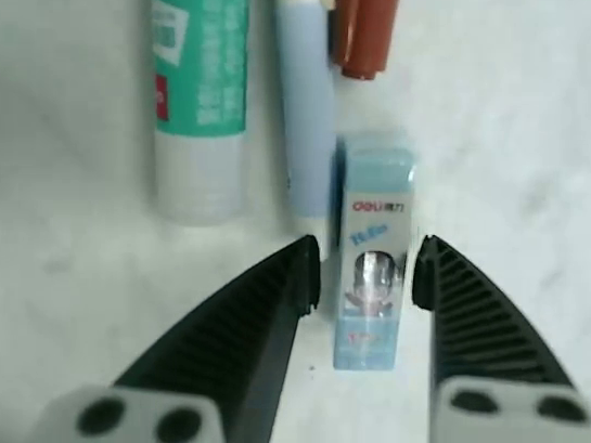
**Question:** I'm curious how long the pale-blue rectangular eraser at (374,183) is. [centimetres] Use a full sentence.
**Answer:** The real-world length of the pale-blue rectangular eraser at (374,183) comes to approximately 7.8cm.

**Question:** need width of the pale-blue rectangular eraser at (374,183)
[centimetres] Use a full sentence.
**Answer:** To fit around the pale-blue rectangular eraser at (374,183), the fingers should spread 2.0cm.

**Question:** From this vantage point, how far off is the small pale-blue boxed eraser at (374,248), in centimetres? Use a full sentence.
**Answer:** The small pale-blue boxed eraser at (374,248) is at a depth of 14.4cm.

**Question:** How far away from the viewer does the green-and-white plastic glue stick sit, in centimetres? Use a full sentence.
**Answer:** The camera sees the green-and-white plastic glue stick at a depth of 12.0cm.

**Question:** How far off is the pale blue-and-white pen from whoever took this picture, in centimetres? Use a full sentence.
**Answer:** The pale blue-and-white pen lies at roughly 13.1cm from the camera.

